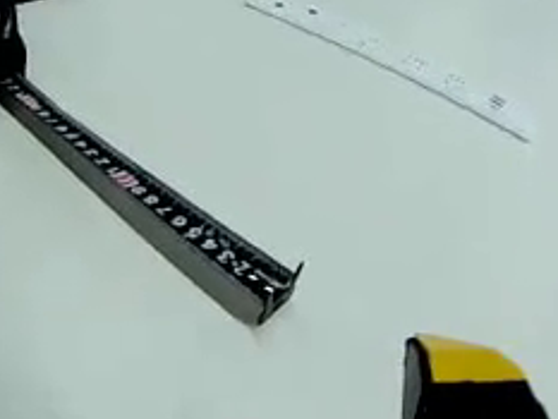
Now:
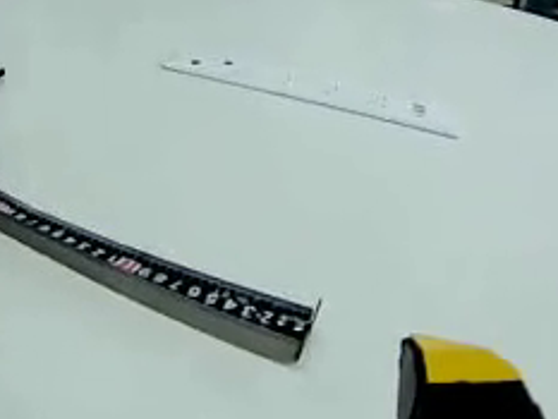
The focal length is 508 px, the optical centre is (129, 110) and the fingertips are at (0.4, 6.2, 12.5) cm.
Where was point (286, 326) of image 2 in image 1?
[257, 283]
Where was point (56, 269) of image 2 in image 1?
[62, 170]
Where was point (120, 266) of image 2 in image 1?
[118, 179]
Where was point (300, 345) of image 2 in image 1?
[266, 308]
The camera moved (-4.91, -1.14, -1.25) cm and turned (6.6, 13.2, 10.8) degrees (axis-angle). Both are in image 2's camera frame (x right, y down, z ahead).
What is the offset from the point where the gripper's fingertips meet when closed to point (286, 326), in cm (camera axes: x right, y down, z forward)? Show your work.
In image 1: (257, 283)
Lens distortion: large, but it has little effect on this depth
Corrected for the turn = (257, 283) rotated by (-6.6, -13.2, -10.8) degrees = (176, 326)
Parallax in x = 176 - 286 = -110 px
Pixels from centre = 176 - 129 = 47 px
Depth = (focal length * move right - pixels from centre * move ahead) / parallax = (508 * (-4.91) - 47 * (-1.25)) / (-110) = (-2494.28 - (-58.75)) / (-110) = -2435.53 / (-110) = 22.1 cm
Right of the camera: about 7.5 cm
Down from the camera: about 10.4 cm
From the fingertips = (right, down, depth) - fingertips = (7.5, 10.4, 22.1) - (0.4, 6.2, 12.5) = (7.1, 4.2, 9.6) cm
Between the fingers? no
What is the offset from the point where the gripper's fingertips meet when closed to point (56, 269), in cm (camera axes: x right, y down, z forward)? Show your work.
In image 1: (62, 170)
Lens distortion: small
Corrected for the turn = (62, 170) rotated by (-6.6, -13.2, -10.8) degrees = (-46, 260)
Parallax in x = -46 - 56 = -102 px
Pixels from centre = -46 - 129 = -175 px
Depth = (focal length * move right - pixels from centre * move ahead) / parallax = (508 * (-4.91) - (-175) * (-1.25)) / (-102) = (-2494.28 - 218.75) / (-102) = -2713.03 / (-102) = 26.6 cm
Right of the camera: about -4.0 cm
Down from the camera: about 8.7 cm
From the fingertips = (right, down, depth) - fingertips = (-4.0, 8.7, 26.6) - (0.4, 6.2, 12.5) = (-4.4, 2.5, 14.1) cm
Between the fingers? no
